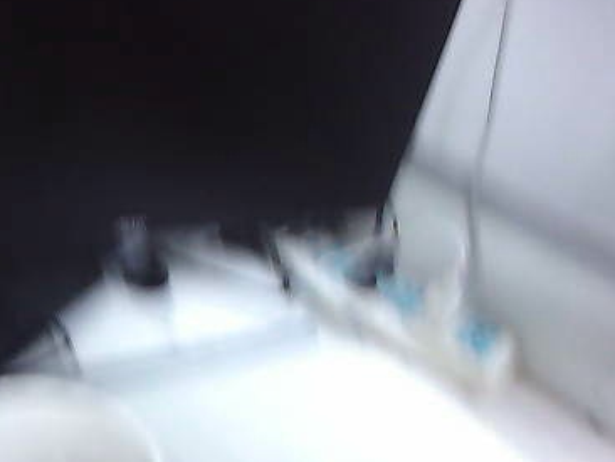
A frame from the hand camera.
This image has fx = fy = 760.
[request] Identify the one closer to the camera: the point at (175, 94) or the point at (577, 288). Reply in plain English.
[reply] In this photo, of the point at (175, 94) and the point at (577, 288), the one closer to the camera is the point at (175, 94).
[request] Identify the one closer to the camera: the point at (578, 313) or the point at (333, 199). Reply in plain English.
[reply] In this photo, of the point at (578, 313) and the point at (333, 199), the one closer to the camera is the point at (333, 199).
[request] Identify the one closer to the camera: the point at (491, 199) or the point at (352, 27). Reply in plain English.
[reply] In this photo, of the point at (491, 199) and the point at (352, 27), the one closer to the camera is the point at (352, 27).
[request] How far does the point at (99, 367) lie from the point of view of this shot in millimeters? Reply in plain English.
[reply] The scene depth at the point at (99, 367) is 506 mm.
[request] how far away is the point at (577, 288) from the point at (333, 199)
Report lengths in millimeters. Reply in plain English.
[reply] The actual distance between the point at (333, 199) and the point at (577, 288) is close to 274 mm.
[request] Tell me how far it is between the point at (491, 199) and the point at (99, 367). Report lengths in millimeters. Reply in plain English.
[reply] Measured point to point, the point at (491, 199) and the point at (99, 367) are 457 mm apart.
[request] If I drew a straight line from the point at (578, 313) to the point at (175, 94), how long would it be in millimeters? Reply in plain English.
[reply] The vector from the point at (578, 313) to the point at (175, 94) has a length of 470 mm.
